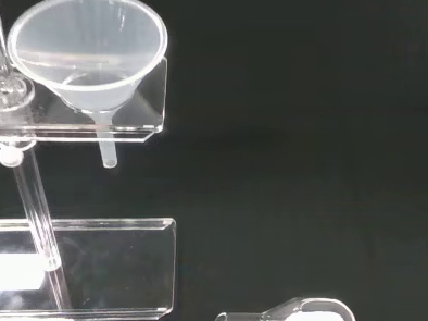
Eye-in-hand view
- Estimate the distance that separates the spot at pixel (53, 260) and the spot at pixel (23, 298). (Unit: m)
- 0.036 metres
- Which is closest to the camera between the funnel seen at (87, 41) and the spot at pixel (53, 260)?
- The funnel seen at (87, 41)
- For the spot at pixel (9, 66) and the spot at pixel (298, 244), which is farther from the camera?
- The spot at pixel (298, 244)
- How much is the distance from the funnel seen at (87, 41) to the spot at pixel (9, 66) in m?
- 0.050 metres
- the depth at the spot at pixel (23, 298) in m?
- 0.525 metres
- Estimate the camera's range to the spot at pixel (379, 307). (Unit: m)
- 0.523 metres
